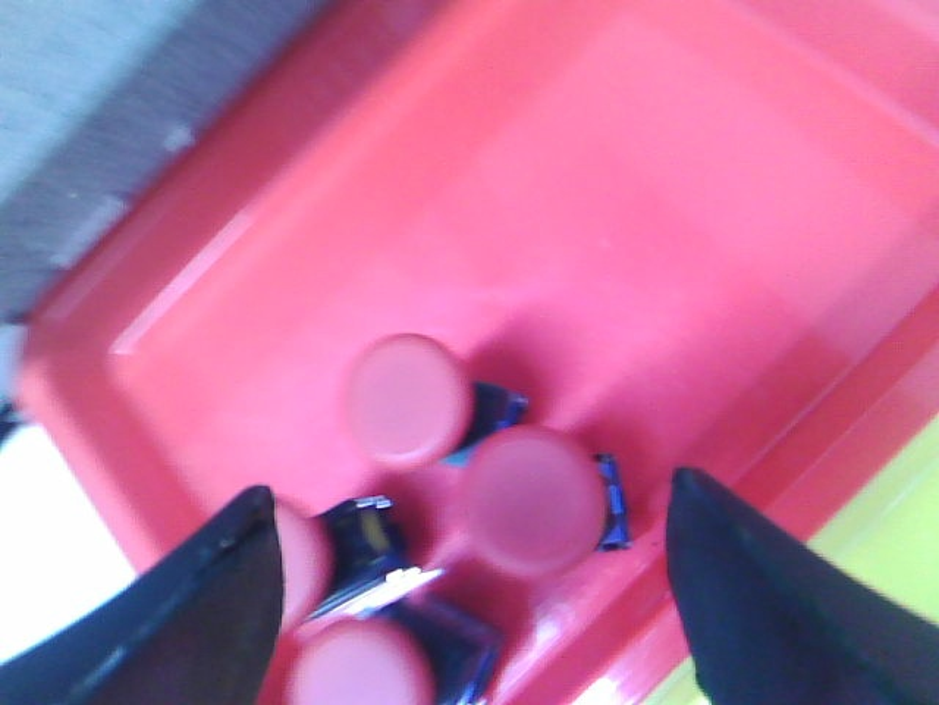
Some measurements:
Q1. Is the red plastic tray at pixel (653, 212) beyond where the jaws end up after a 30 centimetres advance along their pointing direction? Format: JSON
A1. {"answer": false}

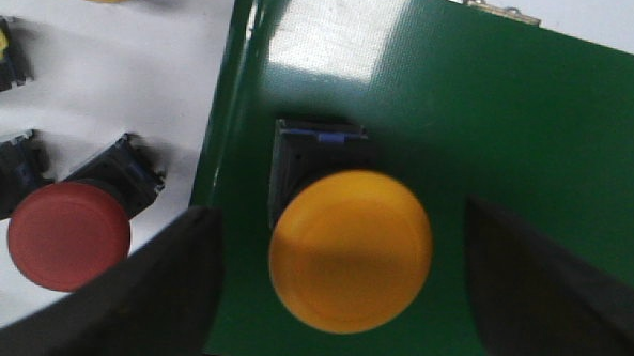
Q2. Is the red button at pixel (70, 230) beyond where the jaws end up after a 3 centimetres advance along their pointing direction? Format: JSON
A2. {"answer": true}

